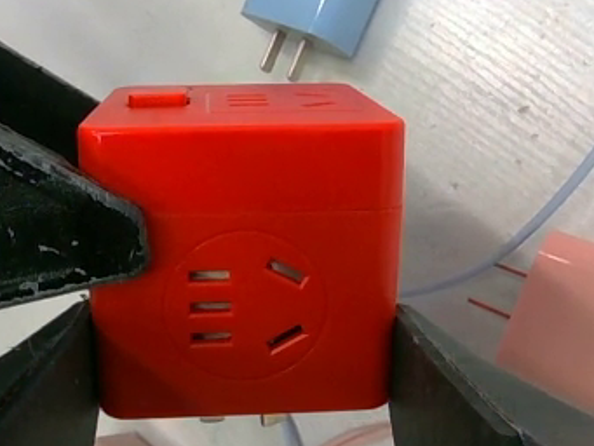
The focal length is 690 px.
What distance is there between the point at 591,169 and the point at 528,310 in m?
0.05

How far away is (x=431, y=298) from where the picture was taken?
0.23 m

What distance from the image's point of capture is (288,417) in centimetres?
24.3

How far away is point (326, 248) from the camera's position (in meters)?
0.12

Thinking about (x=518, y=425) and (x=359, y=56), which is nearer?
(x=518, y=425)

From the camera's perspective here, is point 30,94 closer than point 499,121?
Yes

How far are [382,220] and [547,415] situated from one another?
4.7cm

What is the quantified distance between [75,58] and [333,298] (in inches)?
9.71

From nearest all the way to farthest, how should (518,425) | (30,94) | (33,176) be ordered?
(518,425), (33,176), (30,94)

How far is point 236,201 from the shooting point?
120 millimetres

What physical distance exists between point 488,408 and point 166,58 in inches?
9.52

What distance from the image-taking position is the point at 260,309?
127 mm

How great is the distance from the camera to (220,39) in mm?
282

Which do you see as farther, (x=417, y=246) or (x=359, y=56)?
(x=359, y=56)

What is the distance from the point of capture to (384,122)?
12.1 centimetres

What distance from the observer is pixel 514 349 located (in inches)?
7.30

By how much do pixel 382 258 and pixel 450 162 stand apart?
11.0 cm

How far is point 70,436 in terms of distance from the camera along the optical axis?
0.11 metres

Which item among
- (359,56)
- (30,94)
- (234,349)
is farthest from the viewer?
(359,56)

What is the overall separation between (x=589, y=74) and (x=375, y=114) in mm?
114

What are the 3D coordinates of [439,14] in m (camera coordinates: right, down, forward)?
(0.048, -0.070, 0.237)

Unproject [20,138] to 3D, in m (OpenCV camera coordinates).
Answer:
(-0.046, -0.014, 0.112)

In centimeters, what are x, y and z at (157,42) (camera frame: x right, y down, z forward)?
(-6.2, -7.9, 30.1)
